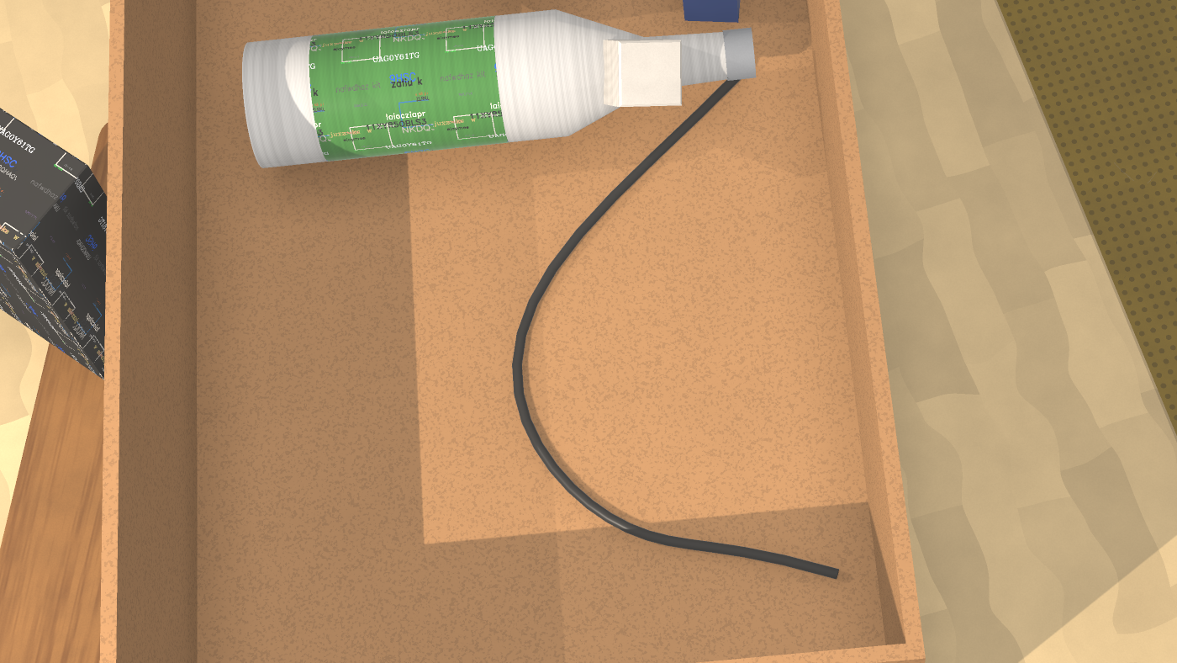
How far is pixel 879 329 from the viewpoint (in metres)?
1.207

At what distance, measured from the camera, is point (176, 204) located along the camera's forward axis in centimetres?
140.6

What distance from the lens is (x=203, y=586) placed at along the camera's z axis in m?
1.362

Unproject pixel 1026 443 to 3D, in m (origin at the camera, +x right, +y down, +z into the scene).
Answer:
(0.248, 0.064, 1.357)

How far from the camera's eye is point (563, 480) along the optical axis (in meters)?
1.362

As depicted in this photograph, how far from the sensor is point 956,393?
4.506ft

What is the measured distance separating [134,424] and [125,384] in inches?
0.95

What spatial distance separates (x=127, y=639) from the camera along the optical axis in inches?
47.15

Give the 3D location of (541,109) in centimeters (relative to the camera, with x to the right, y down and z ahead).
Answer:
(-2.7, -13.0, 140.4)

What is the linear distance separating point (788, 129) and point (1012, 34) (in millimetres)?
979

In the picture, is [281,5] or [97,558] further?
[281,5]

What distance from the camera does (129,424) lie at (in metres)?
1.246

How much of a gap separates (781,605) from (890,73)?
1.135 feet

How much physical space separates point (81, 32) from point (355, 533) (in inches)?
15.50

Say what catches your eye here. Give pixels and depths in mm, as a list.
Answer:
- bottle (446, 84): 1399 mm

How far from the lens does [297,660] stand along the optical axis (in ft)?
4.394

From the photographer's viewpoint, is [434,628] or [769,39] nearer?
[434,628]
